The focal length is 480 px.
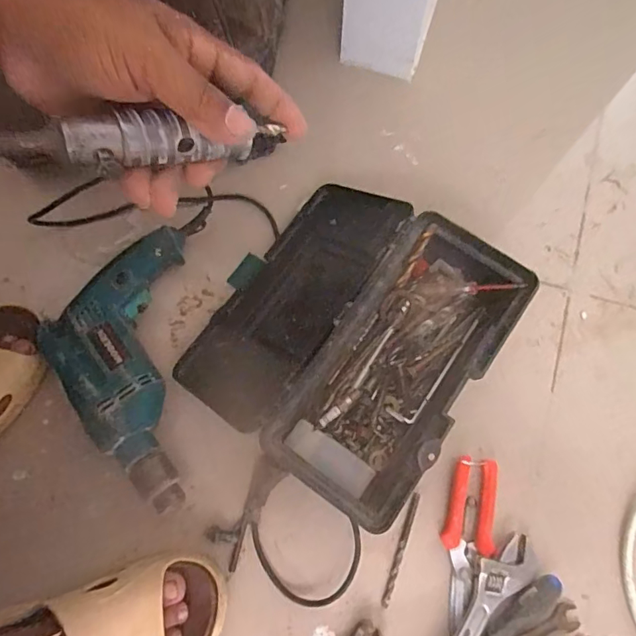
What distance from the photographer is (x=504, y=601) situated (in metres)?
0.47

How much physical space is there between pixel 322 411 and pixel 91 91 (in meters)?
0.37

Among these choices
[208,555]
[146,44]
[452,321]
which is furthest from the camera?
[452,321]

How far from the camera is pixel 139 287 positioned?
0.54m

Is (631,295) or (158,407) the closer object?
(158,407)

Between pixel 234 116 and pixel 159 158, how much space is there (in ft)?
0.15

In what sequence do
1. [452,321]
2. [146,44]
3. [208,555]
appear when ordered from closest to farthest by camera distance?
1. [146,44]
2. [208,555]
3. [452,321]

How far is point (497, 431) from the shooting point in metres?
0.54

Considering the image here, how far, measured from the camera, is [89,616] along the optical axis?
426 millimetres

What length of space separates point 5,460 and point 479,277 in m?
0.57

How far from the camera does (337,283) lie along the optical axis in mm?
519

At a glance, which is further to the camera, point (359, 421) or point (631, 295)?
point (631, 295)

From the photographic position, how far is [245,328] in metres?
0.54

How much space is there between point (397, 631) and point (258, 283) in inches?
15.48

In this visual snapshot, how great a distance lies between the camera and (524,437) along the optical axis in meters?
0.54

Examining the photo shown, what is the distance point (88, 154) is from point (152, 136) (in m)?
0.03

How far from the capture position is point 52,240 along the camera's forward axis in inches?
22.90

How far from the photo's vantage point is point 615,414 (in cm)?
54.3

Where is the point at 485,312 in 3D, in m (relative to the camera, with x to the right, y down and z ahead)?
(0.194, -0.006, 0.550)

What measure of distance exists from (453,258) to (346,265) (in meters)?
0.13

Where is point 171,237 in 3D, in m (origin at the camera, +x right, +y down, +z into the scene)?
(-0.172, -0.095, 0.562)

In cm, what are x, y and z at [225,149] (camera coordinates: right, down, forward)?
(-5.2, -9.5, 26.9)

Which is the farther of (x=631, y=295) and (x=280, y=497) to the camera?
(x=631, y=295)
